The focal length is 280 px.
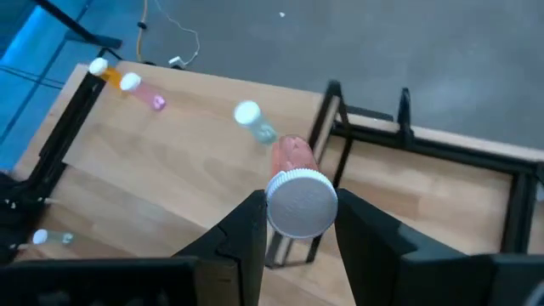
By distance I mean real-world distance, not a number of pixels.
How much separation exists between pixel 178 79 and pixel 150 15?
7.230 ft

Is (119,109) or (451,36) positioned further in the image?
(451,36)

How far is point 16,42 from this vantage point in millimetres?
2647

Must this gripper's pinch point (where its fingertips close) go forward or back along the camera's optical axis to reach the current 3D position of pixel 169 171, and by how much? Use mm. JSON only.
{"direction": "forward", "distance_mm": 254}

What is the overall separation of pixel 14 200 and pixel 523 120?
1702 mm

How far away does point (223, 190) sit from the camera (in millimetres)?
329

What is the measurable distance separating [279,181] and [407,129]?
1.169ft

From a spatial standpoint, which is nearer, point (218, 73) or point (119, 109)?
point (119, 109)

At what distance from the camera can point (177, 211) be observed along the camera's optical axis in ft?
1.118

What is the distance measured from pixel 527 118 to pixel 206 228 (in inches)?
55.00

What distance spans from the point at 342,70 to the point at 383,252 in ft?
4.993

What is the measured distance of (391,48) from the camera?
1428 millimetres

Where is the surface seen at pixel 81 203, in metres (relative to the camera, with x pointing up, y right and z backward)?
(-0.108, -0.432, -0.597)

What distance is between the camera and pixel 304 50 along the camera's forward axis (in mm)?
1596

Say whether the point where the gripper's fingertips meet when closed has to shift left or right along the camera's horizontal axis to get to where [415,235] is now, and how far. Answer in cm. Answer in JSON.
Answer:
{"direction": "right", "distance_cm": 2.3}

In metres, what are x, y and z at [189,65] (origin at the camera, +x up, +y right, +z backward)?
(0.599, -0.594, -1.852)

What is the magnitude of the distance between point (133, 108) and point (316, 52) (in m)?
1.326

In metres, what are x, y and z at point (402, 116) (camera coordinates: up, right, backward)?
(0.057, 0.184, -0.404)

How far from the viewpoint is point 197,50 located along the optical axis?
1.881 metres

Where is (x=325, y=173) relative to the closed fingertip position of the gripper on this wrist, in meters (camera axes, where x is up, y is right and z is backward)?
(-0.013, 0.068, -0.341)

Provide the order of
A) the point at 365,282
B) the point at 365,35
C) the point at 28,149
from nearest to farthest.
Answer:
the point at 365,282, the point at 28,149, the point at 365,35

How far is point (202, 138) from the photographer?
0.363 metres

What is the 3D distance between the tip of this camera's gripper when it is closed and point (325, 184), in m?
0.016

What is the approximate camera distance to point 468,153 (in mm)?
382

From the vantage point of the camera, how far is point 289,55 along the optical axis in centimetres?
162.0

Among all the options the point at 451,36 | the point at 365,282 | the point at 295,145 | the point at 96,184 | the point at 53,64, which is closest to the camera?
the point at 365,282

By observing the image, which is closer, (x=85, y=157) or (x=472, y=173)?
(x=472, y=173)
